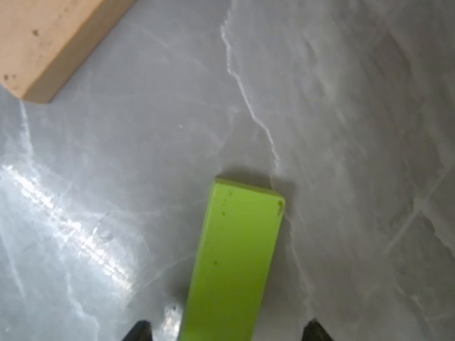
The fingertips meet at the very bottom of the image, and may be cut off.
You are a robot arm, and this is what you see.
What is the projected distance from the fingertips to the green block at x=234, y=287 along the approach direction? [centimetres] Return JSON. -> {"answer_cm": 0.7}
